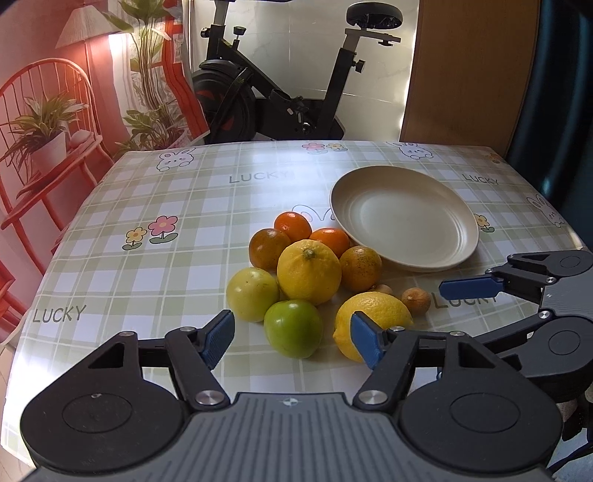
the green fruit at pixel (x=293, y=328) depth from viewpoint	19.3 cm.
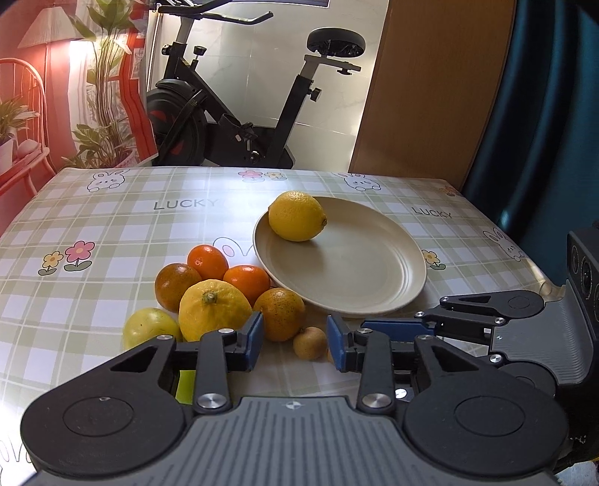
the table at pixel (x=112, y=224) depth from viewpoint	30.0 cm.
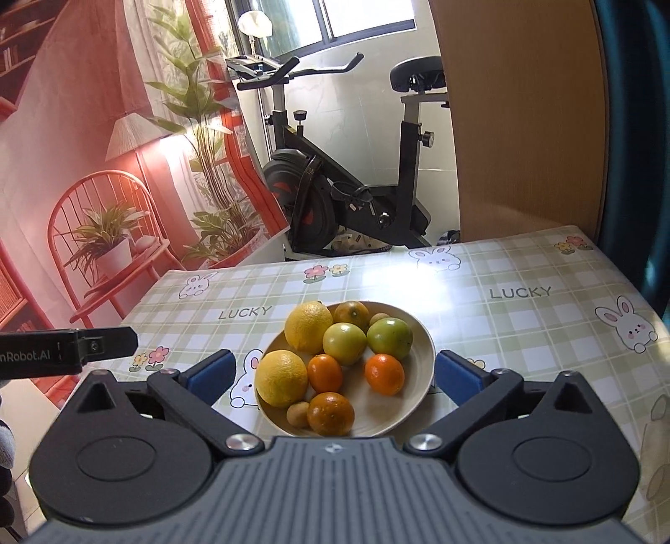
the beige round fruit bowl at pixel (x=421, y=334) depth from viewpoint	32.5 cm.
